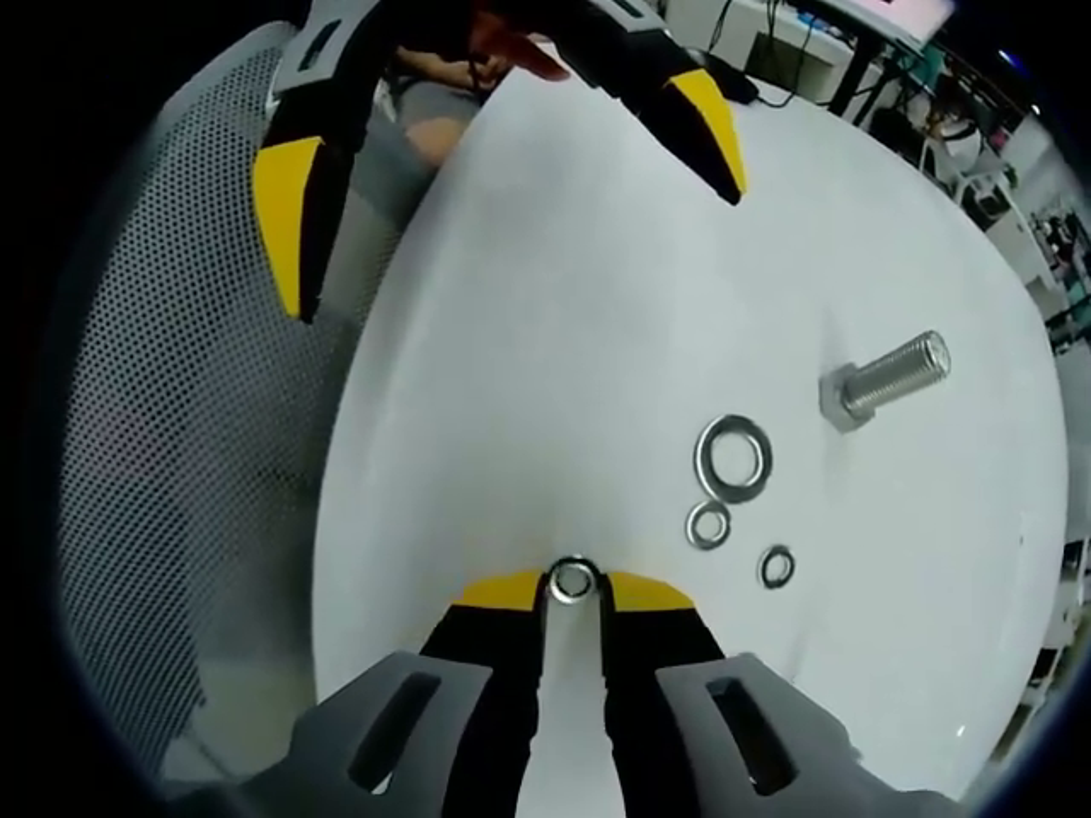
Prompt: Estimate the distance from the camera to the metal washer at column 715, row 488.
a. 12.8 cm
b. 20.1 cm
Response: a

